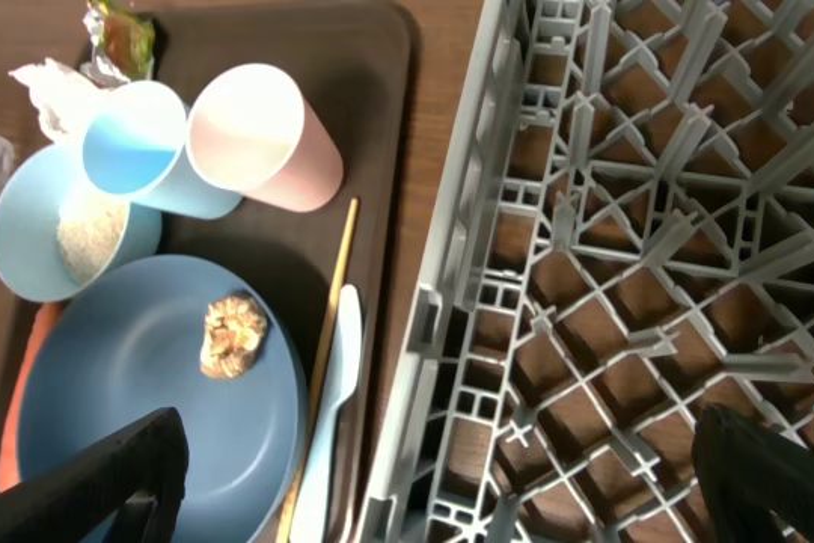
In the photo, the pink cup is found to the left of the gripper.
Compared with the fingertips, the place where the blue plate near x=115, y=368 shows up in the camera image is higher.
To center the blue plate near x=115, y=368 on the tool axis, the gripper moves 240 mm left and 140 mm down.
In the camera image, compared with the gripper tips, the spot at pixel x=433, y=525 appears lower.
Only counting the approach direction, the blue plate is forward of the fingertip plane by 216 mm.
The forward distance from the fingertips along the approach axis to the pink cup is 262 mm.
